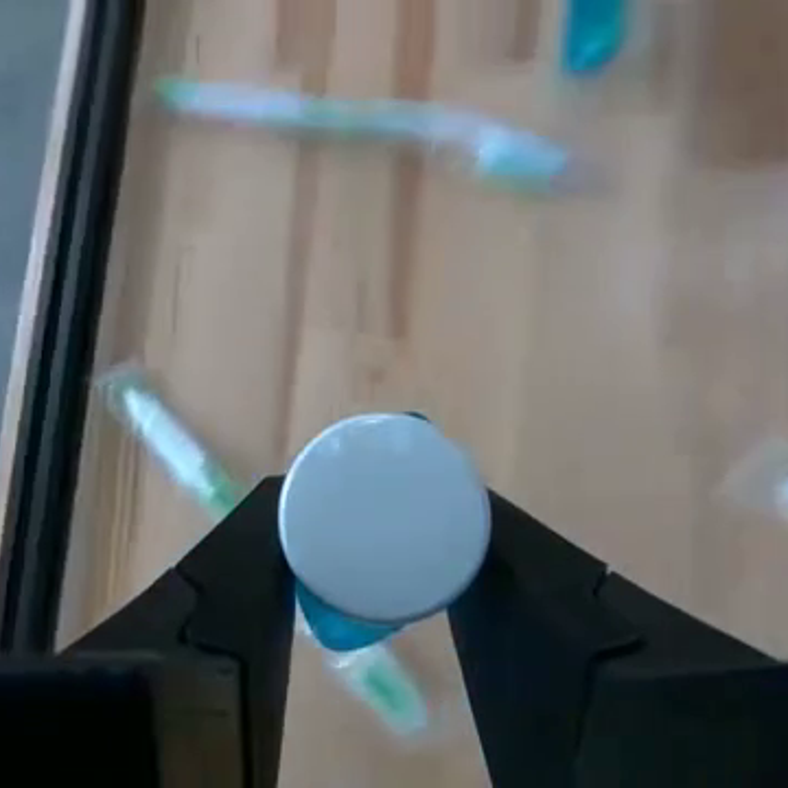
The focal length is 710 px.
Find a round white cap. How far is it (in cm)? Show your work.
Pixel: (386, 519)
Opposite edges: (279, 518), (489, 518)
Apparent size = 489 - 279 = 210 px
Actual size ≈ 2.2 cm
Distance = focal length * actual size / apparent size = 710 * 2.2 / 210 = 7.4 cm
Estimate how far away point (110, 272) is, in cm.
32.7
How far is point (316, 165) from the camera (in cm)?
30.4
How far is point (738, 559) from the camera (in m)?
0.24
